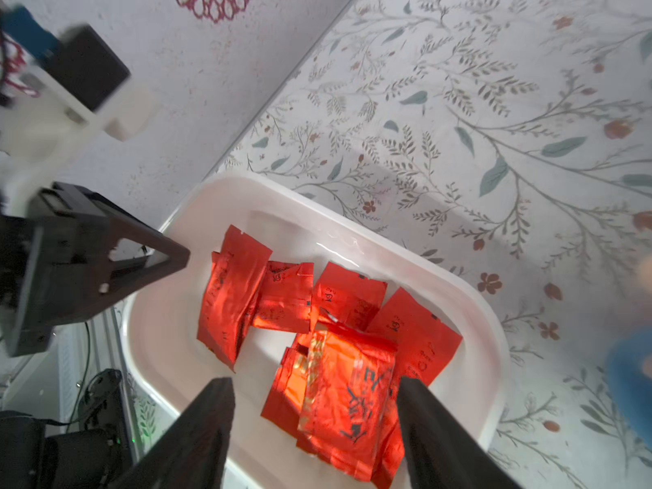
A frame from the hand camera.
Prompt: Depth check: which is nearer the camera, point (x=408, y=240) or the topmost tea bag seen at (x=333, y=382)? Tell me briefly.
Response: The nearer one is the topmost tea bag seen at (x=333, y=382).

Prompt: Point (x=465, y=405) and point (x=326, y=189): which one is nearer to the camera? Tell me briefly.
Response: Point (x=465, y=405), I think.

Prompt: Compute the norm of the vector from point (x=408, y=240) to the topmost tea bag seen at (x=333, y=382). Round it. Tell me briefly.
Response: I get 0.14 metres.

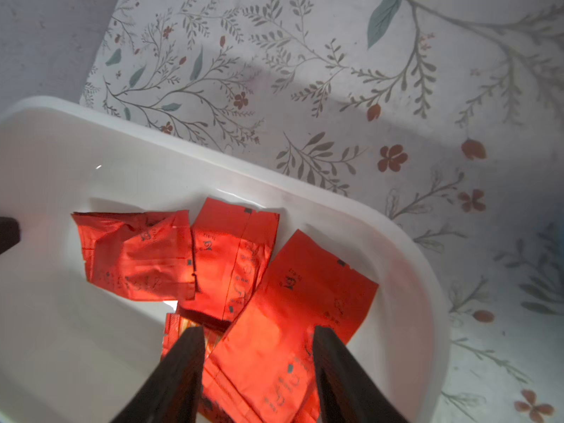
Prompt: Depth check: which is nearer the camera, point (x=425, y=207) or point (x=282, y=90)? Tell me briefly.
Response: The nearer one is point (x=425, y=207).

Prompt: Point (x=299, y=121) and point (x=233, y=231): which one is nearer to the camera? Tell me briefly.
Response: Point (x=233, y=231), I think.

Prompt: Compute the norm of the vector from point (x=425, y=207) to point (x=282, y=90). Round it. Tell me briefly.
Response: I get 0.13 metres.

